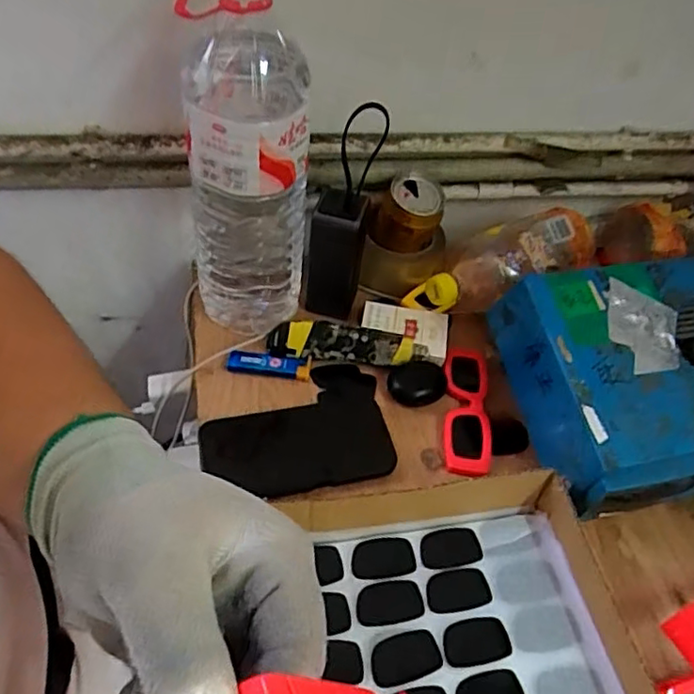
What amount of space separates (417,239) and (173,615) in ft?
1.73

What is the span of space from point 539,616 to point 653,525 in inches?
6.20

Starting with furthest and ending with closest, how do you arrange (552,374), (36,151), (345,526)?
(36,151) → (552,374) → (345,526)

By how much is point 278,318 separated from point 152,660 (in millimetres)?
472

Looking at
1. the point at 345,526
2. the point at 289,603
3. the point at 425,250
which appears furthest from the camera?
the point at 425,250

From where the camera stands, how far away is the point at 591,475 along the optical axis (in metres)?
0.48

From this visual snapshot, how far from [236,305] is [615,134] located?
48.5 centimetres

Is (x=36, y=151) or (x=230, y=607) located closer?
(x=230, y=607)

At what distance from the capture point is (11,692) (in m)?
0.26

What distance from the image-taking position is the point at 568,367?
1.640 ft

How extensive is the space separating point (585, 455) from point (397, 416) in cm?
17.8

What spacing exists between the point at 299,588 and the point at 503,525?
1.122ft

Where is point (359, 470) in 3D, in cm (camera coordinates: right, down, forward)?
(1.1, 10.8, 53.8)

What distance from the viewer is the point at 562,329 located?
0.51 m

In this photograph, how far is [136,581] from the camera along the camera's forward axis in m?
0.19

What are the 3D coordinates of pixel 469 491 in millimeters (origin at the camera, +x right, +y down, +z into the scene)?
(95, 112, 477)

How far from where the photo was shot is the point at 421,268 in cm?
69.0

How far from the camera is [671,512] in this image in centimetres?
55.6

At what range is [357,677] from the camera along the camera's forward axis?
1.383 feet

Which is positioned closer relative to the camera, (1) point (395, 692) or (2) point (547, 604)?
(1) point (395, 692)

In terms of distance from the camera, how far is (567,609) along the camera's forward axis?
18.22 inches

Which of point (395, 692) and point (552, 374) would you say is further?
point (552, 374)

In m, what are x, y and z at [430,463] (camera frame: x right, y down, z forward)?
(0.076, 0.106, 0.562)
